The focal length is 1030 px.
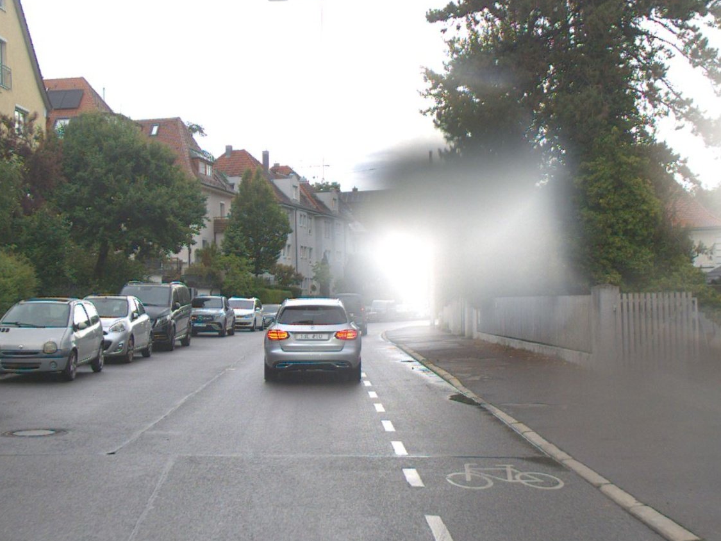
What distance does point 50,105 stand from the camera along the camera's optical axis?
53.9 meters

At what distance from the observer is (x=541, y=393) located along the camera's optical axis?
1573 centimetres

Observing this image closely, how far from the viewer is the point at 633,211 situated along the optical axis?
21994 millimetres

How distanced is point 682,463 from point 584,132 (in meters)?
13.6

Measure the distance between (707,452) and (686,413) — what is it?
3288 mm

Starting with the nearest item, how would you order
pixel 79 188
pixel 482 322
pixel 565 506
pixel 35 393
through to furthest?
pixel 565 506
pixel 35 393
pixel 482 322
pixel 79 188

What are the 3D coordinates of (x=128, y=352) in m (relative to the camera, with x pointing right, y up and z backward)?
(-5.43, -1.82, -24.07)

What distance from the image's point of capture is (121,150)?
4316 cm

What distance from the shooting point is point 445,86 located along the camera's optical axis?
27995mm

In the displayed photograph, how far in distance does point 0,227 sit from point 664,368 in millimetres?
21550

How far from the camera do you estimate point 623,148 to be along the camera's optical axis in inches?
1002

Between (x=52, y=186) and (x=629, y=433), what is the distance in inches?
1161

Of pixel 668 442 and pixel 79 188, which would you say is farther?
pixel 79 188

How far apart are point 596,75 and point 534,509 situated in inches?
665

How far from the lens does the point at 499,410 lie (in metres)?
14.2

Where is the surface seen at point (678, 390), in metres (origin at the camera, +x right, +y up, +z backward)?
(5.06, -1.81, -16.53)

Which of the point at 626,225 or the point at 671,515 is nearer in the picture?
the point at 671,515

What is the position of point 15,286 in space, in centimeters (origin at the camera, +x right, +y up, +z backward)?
(-892, -40, -2662)

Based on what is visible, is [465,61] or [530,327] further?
[465,61]

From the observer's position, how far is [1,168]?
32.1m

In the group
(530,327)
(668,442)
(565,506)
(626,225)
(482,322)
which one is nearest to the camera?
(565,506)

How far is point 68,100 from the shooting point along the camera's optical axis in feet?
213

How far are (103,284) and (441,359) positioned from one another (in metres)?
23.1
